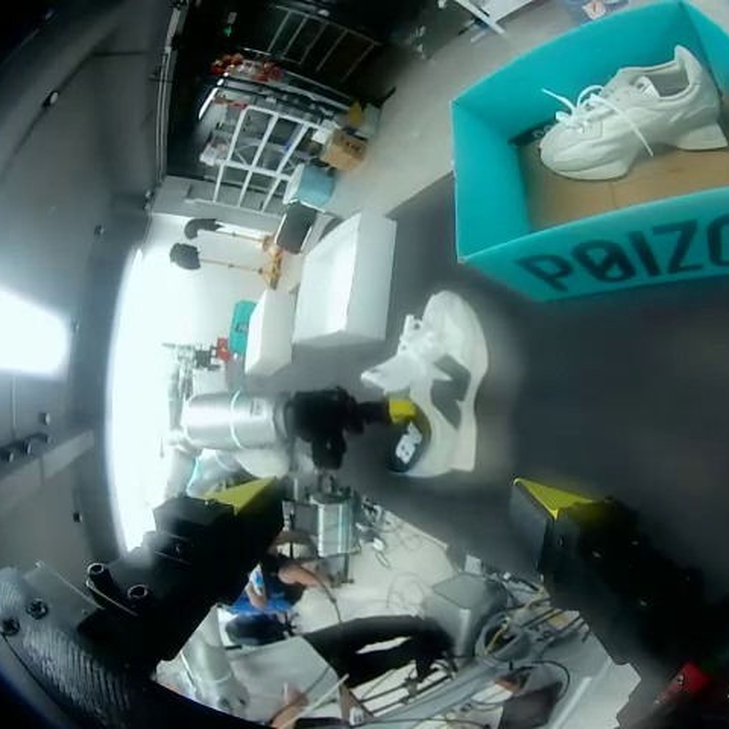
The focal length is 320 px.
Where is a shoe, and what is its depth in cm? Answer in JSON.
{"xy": [438, 365], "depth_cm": 45.3}
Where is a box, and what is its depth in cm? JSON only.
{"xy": [343, 152], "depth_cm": 268.8}
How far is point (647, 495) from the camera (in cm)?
25.0
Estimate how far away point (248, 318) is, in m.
1.84
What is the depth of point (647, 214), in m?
0.16
